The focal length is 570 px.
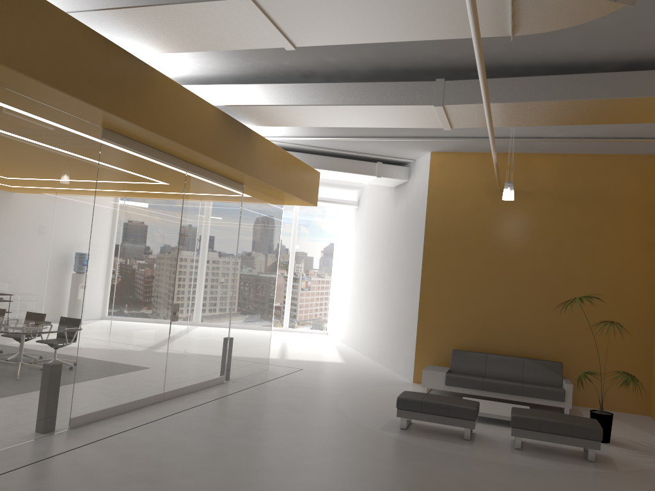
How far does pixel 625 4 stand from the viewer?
13.8ft

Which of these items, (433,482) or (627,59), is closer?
(433,482)

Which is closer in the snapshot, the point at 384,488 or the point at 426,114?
the point at 384,488

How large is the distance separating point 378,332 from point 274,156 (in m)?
5.65

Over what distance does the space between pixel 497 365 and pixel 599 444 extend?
3.49 metres

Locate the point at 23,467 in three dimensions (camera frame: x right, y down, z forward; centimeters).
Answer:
(-261, 191, 487)

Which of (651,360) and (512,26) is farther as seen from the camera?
(651,360)

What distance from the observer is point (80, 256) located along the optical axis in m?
6.06

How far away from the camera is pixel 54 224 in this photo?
568 centimetres

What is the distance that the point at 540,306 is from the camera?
10.3 m

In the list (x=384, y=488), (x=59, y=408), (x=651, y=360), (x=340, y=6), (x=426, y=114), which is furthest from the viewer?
(x=651, y=360)

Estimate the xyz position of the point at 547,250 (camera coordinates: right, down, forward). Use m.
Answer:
(4.01, 0.10, 10.32)

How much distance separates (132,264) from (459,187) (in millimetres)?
6492

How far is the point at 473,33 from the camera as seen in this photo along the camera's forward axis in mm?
4237

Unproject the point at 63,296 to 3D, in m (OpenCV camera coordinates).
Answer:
(-2.73, 0.53, 5.85)

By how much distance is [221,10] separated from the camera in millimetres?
4986

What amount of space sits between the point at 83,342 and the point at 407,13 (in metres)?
4.71

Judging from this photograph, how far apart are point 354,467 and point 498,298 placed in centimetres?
580

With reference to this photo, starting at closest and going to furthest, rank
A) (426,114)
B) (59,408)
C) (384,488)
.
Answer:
(384,488) < (59,408) < (426,114)

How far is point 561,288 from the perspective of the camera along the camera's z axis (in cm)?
1020

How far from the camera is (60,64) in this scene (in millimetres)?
4994

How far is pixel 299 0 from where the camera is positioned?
4686mm

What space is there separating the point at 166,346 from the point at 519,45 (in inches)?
226
